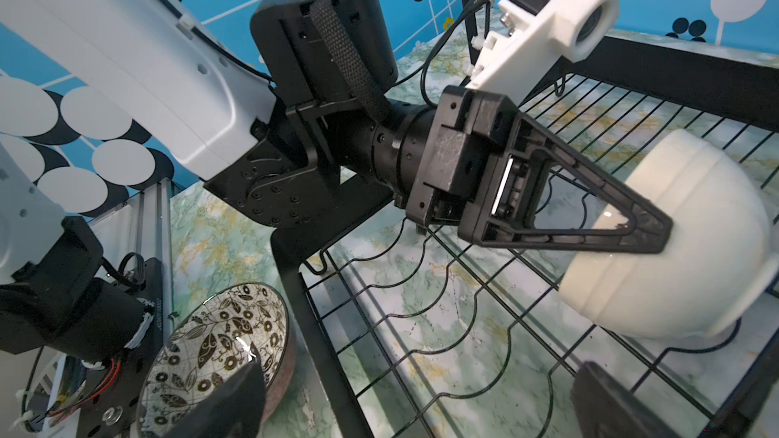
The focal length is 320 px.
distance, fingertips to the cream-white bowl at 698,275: 13 centimetres
